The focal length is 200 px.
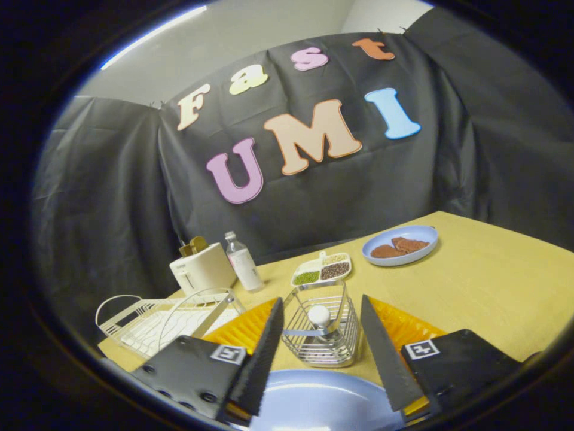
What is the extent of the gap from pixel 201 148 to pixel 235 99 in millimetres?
354

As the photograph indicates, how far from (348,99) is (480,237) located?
787mm

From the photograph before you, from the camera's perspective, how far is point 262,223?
918 mm

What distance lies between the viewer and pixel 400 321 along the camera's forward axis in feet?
0.283

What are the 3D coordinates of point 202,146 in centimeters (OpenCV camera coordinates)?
(-47.4, -42.3, 94.5)

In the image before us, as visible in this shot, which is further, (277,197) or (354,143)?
(277,197)

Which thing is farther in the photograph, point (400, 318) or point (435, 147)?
point (435, 147)

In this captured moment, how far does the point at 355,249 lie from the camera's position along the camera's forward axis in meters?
0.563

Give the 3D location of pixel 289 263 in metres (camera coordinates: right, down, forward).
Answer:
(0.004, 0.192, 0.677)

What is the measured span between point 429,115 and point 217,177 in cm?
103.8

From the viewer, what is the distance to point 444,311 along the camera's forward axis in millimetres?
166

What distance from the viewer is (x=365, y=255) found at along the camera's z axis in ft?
1.367

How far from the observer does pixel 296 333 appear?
15.7cm

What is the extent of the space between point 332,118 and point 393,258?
69.6 cm

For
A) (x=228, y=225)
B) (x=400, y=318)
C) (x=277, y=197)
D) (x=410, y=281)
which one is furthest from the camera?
(x=228, y=225)

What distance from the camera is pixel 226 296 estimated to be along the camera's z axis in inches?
13.05

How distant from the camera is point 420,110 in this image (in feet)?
1.853

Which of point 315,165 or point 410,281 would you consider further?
point 315,165

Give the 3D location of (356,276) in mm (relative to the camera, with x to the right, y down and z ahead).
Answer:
(149, 155, 391)

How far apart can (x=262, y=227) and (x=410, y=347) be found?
0.885 meters

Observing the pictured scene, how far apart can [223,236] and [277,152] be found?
546 mm

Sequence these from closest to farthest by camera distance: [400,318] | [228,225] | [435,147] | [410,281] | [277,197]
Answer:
[400,318], [410,281], [435,147], [277,197], [228,225]

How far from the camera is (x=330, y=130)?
0.740 meters
